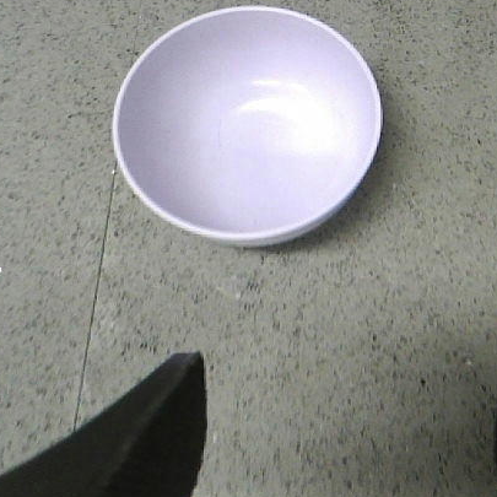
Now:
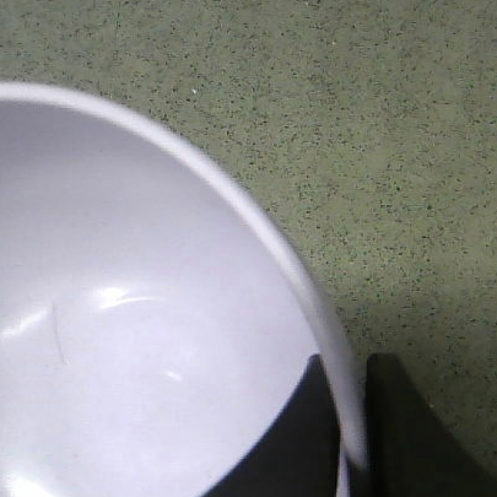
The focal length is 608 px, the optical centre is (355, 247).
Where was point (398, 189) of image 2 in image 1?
[479, 142]
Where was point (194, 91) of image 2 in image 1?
hidden
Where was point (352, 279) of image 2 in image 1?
[419, 250]
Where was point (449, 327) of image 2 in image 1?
out of view
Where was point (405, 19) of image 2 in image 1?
out of view
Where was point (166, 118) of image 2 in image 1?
hidden
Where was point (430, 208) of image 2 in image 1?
out of view
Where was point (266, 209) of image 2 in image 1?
hidden
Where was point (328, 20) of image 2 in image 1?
out of view
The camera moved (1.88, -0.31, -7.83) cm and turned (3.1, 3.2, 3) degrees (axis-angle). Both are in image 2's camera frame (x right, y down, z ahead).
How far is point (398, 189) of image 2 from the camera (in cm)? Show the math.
In image 1: (479, 142)
Lens distortion: small
Without the rotation = (479, 142) rotated by (-3.1, -3.2, -3) degrees = (438, 171)
Parallax in x = 438 - 398 = 40 px
Pixels from centre = 438 - 355 = 83 px
Depth = (focal length × move right - pixels from centre × move ahead) / parallax = (608 × 1.88 - 83 × (-7.83)) / 40 = (1143.04 - (-649.89)) / 40 = 1792.93 / 40 = 44.8 cm
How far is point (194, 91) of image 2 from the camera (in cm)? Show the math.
In image 1: hidden, so can't triangulate
Depth ≈ 47.4 cm
